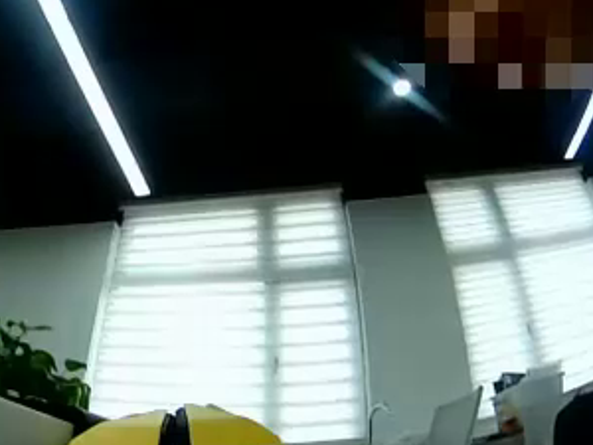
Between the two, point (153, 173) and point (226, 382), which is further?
point (153, 173)

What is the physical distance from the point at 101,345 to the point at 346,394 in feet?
5.20

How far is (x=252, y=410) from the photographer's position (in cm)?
224.2

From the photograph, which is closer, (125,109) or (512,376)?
(512,376)

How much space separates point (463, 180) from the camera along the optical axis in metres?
3.10

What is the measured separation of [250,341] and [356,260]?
860 millimetres

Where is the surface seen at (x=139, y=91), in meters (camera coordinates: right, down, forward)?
(-0.963, -0.830, 2.433)

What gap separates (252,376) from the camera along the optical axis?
2365 millimetres

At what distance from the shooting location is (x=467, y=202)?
2984 millimetres

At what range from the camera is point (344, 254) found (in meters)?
2.83

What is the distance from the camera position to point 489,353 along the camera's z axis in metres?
2.33

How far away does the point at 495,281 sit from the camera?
102.30 inches

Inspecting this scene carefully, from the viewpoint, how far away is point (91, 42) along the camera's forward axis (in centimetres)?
210.4

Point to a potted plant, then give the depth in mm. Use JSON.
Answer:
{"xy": [16, 355], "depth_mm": 791}

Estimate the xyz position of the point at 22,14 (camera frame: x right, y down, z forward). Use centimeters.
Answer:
(-149.9, -122.1, 182.8)

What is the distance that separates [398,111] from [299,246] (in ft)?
3.72

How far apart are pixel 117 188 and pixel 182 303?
1.08m
